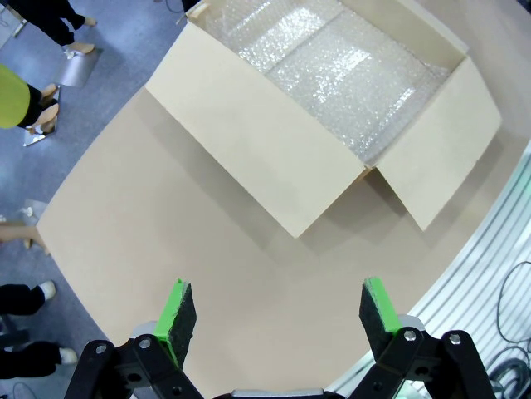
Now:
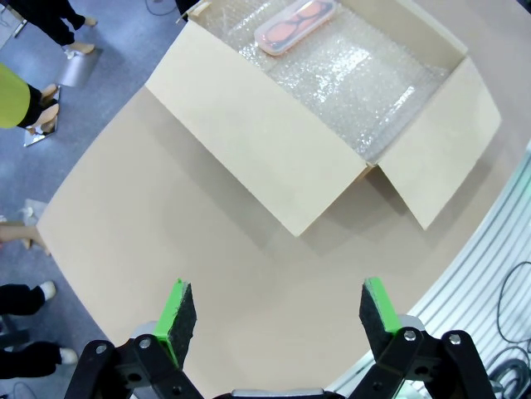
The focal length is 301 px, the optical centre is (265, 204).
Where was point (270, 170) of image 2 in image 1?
[269, 171]
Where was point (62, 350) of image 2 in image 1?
[62, 350]
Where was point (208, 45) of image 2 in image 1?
[207, 46]
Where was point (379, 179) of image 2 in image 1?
[378, 180]
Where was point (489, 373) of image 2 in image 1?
[488, 373]
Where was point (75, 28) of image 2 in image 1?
[75, 28]
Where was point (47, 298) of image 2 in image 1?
[47, 297]
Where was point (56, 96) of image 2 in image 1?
[55, 96]
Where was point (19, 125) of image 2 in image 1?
[19, 125]
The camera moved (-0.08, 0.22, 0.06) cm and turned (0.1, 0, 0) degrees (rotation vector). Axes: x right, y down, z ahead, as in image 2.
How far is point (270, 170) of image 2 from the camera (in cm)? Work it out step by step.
Same point in image 1: (269, 171)
Lens distortion: small
With the camera's turn undone = (269, 171) rotated by (-0.1, 0, 0) degrees = (269, 172)
Parallax in y = 172 - 170 = 2 px, too small to triangulate
Depth by eye ≈ 38.0 cm
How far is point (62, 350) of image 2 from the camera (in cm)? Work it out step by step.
Same point in image 1: (62, 350)
Lens distortion: too large to triangulate
Depth by eye ≈ 133.2 cm
